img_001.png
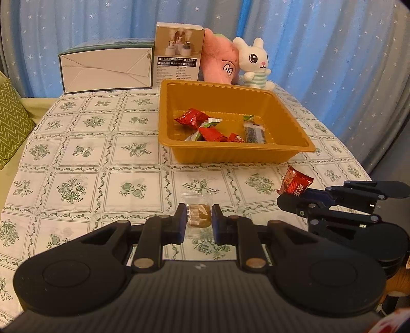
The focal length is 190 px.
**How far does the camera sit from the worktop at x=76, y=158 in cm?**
approximately 28.5cm

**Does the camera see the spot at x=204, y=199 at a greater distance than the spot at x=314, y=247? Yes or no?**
yes

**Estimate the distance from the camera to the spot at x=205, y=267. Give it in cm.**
approximately 5.9cm

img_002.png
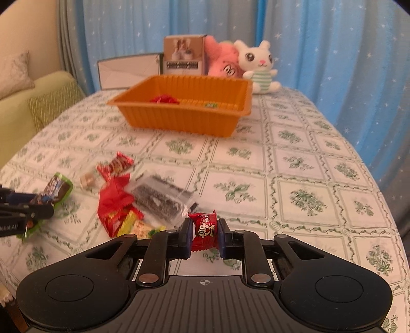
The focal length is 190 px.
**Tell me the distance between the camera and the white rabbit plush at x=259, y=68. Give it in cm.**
approximately 50.3cm

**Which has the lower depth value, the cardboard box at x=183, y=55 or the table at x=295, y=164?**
the table

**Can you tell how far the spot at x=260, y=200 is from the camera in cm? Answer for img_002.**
approximately 23.3cm

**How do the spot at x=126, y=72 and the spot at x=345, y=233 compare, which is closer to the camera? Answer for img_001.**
the spot at x=345, y=233

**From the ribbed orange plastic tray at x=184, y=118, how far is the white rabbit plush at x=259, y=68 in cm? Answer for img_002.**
approximately 35.5cm

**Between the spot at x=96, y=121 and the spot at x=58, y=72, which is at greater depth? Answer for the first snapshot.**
the spot at x=58, y=72

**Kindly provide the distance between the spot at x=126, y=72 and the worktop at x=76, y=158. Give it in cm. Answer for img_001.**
approximately 29.4cm

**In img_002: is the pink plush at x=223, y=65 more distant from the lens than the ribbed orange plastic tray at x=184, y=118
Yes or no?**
yes

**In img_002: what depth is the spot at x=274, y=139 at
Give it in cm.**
approximately 34.8cm

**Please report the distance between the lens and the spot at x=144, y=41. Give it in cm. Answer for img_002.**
approximately 81.9cm

